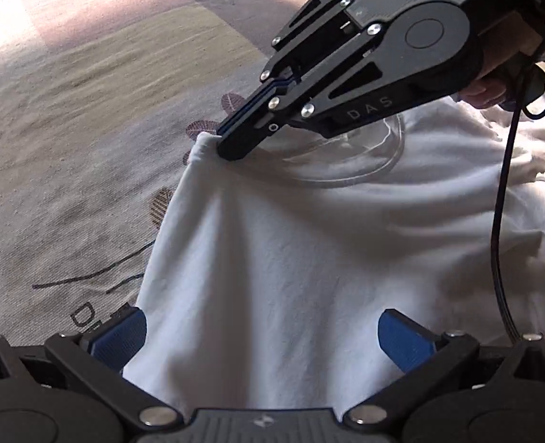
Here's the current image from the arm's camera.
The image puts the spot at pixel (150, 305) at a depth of 18 cm.
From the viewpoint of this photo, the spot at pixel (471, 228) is 25 cm away.
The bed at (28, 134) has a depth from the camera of 22 cm.
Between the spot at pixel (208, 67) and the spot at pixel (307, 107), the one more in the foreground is the spot at pixel (307, 107).
